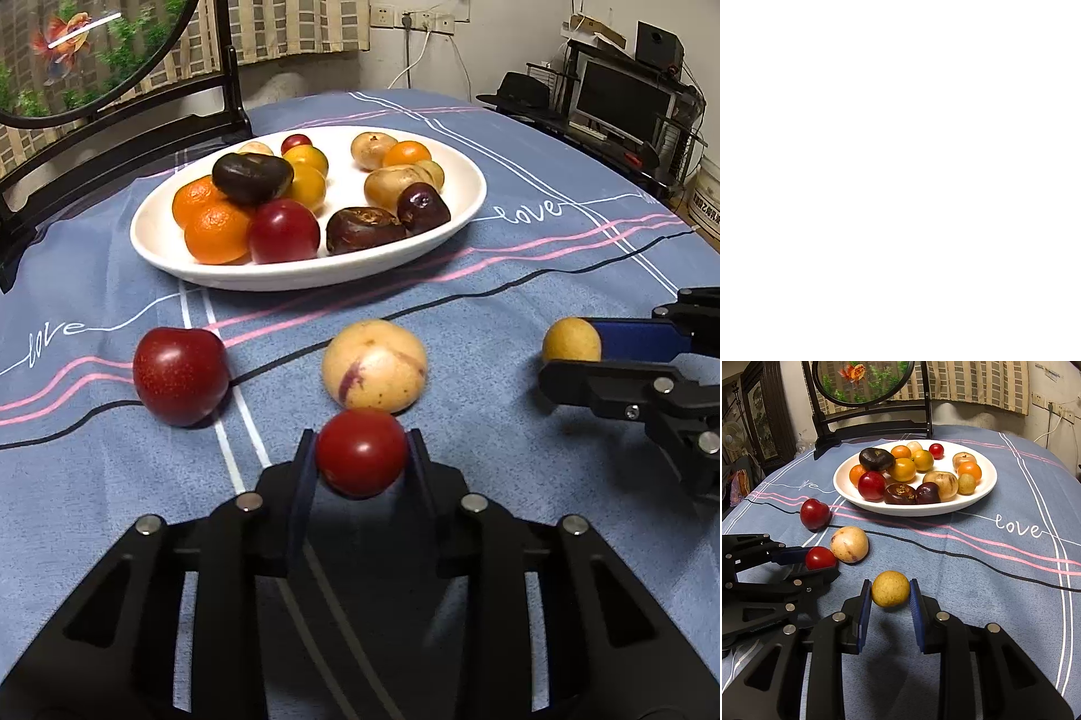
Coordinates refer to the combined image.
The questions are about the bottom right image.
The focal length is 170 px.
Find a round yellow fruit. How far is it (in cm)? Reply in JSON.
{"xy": [890, 588], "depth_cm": 10.9}
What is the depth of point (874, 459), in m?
0.209
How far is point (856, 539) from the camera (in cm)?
16.4
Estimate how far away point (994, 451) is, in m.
0.298
